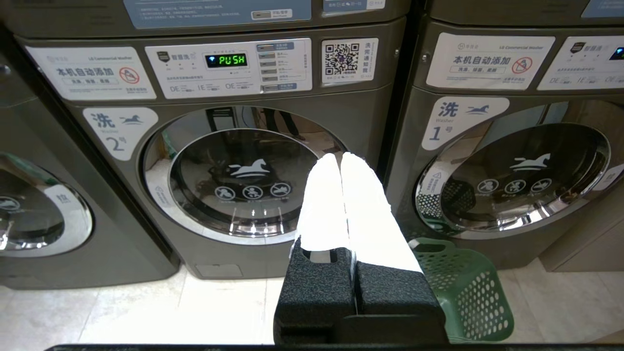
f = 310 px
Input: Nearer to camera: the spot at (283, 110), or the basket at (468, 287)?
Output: The spot at (283, 110)
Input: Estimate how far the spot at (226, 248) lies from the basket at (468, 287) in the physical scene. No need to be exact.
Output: About 844 millimeters
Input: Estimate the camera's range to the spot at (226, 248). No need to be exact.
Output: About 1069 millimeters
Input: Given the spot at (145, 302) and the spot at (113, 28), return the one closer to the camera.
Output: The spot at (113, 28)
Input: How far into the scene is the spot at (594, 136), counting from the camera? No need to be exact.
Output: About 757 millimeters
